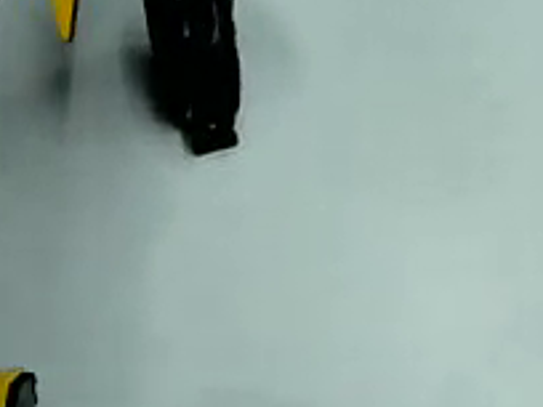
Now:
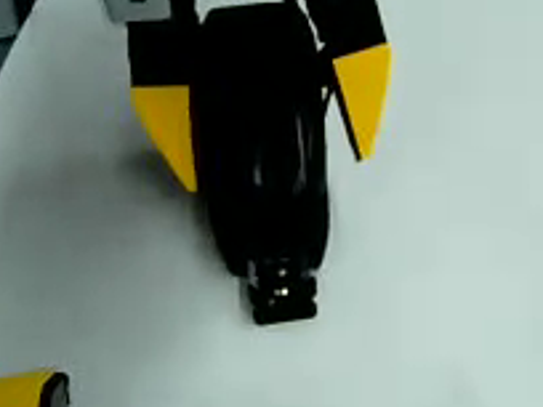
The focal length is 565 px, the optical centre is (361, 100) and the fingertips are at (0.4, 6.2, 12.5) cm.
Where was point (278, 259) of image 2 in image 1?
[210, 119]
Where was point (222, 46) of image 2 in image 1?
out of view
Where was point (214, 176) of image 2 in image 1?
[161, 46]
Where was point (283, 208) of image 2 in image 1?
[205, 60]
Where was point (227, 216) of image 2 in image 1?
[170, 74]
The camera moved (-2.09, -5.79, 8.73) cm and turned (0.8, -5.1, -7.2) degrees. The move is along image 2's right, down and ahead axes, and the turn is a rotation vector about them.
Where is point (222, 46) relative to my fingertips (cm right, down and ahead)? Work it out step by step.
In image 1: out of view, so can't triangulate
Depth by eye ≈ 18.5 cm
Right of the camera ≈ -4.7 cm
Down from the camera ≈ -1.8 cm
Offset = (right, down, depth) − fingertips = (-4.7, -1.8, 18.5) − (0.4, 6.2, 12.5) = (-5.1, -8.0, 6.0) cm
Would the fingertips close on that exact spot? no
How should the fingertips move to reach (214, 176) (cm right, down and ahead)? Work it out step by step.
In image 1: (161, 46)
Lens distortion: small
Corrected for the turn = (161, 46) rotated by (-0.8, 5.1, 7.2) degrees = (224, 34)
Shift in y = 34 − 176 = -142 px
Pixels from centre = 34 − 100 = -66 px
Depth = (focal length × move down − pixels from centre × move ahead) ÷ shift = (565 × (-5.79) − (-66) × 8.73) ÷ (-142) = (-3271.35 − (-576.18)) ÷ (-142) = -2695.17 ÷ (-142) = 19.0 cm
Right of the camera ≈ -5.1 cm
Down from the camera ≈ 2.7 cm
Offset = (right, down, depth) − fingertips = (-5.1, 2.7, 19.0) − (0.4, 6.2, 12.5) = (-5.5, -3.5, 6.5) cm
Would the fingertips close on that exact spot? no
